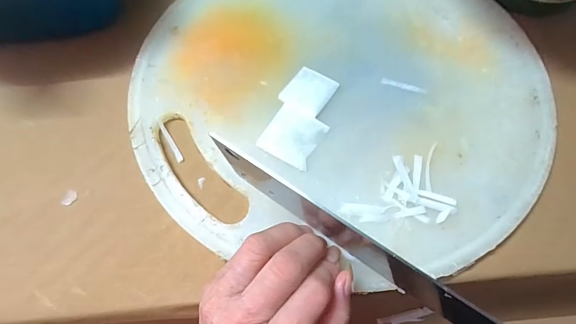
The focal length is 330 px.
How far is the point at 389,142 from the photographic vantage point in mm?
253

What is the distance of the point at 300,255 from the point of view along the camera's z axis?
0.177 metres

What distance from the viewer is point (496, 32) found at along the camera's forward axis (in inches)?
11.70

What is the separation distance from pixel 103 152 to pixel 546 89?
14.55 inches

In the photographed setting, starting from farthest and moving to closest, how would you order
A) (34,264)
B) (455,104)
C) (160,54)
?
1. (160,54)
2. (455,104)
3. (34,264)

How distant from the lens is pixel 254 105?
0.270m

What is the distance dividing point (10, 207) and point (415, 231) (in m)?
0.297

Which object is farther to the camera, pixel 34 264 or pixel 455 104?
pixel 455 104

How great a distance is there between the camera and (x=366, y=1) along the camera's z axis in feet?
1.047

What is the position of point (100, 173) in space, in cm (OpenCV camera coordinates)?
(-14.8, 0.9, 25.6)

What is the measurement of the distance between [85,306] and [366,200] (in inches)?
7.98

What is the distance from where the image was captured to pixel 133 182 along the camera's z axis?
254 millimetres

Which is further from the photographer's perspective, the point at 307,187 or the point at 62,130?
the point at 62,130

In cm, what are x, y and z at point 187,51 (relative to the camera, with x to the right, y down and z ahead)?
(-9.1, -10.0, 29.5)

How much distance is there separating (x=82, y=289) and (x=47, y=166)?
106 mm

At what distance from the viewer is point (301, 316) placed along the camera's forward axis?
0.538 ft

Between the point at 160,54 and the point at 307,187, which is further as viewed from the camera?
the point at 160,54

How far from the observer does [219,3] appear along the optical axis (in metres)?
0.319

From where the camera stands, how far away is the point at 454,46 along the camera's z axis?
291 millimetres

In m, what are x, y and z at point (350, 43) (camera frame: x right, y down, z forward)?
(0.057, -0.108, 0.295)

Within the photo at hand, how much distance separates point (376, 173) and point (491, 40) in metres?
0.175

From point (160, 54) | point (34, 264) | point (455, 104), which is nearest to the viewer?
point (34, 264)
